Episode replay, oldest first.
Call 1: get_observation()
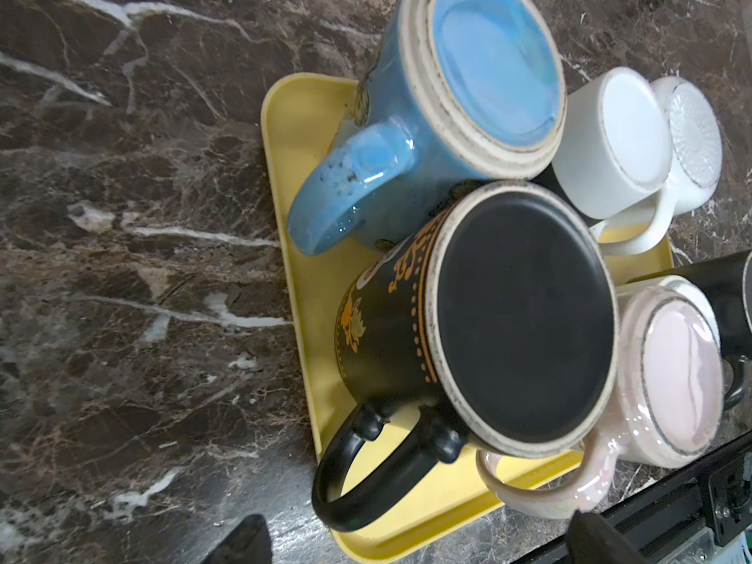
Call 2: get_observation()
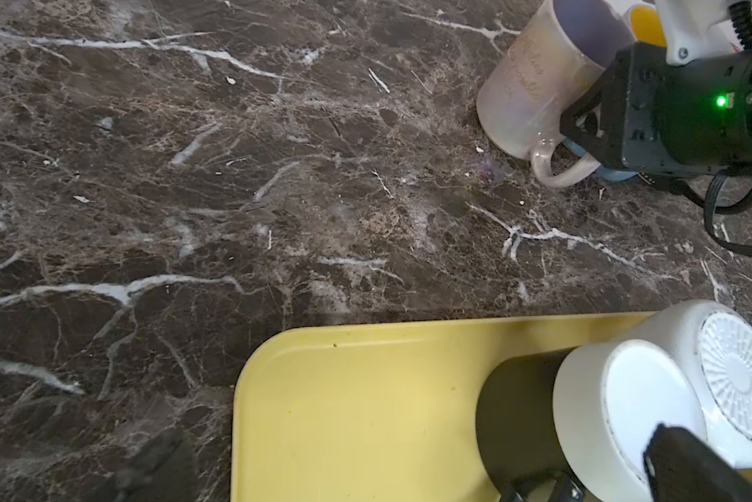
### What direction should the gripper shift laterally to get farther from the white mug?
left

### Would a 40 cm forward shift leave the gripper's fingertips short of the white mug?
No

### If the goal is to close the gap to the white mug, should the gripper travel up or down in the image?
up

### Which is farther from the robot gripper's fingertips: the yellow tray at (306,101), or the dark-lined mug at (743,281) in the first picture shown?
dark-lined mug

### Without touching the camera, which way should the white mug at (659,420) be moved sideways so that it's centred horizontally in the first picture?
left

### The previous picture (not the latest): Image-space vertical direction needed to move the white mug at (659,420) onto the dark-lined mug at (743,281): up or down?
up

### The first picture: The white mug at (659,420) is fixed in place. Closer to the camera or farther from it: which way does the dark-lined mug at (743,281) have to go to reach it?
closer

